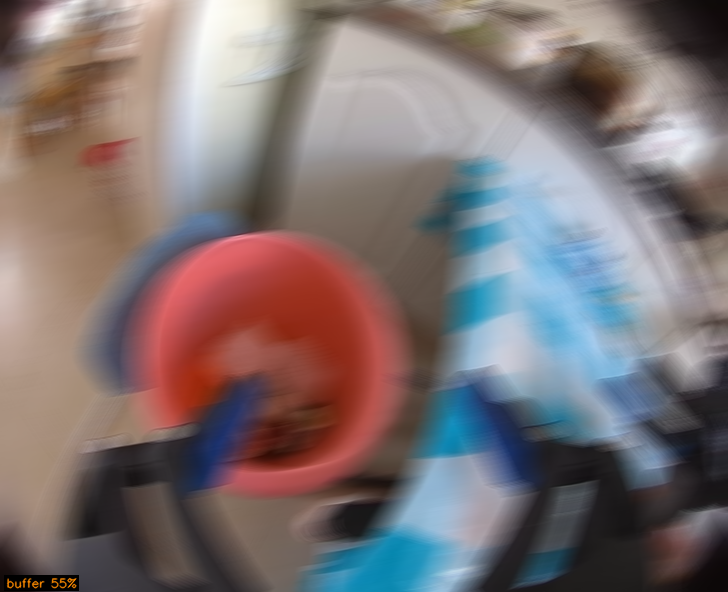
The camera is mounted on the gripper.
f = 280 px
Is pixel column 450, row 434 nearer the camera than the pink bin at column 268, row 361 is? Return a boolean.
true
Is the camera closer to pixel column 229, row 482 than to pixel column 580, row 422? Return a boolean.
true
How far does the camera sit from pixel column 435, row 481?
about 13.9 cm
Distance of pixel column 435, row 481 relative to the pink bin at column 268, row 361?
about 27.0 cm
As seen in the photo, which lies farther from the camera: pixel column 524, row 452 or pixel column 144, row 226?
pixel column 144, row 226
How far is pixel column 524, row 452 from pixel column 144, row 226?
about 80.6 cm
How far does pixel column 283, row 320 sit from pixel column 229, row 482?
about 23.4 cm
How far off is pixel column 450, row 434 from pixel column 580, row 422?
about 12.0 cm
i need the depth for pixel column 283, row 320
about 34.6 cm
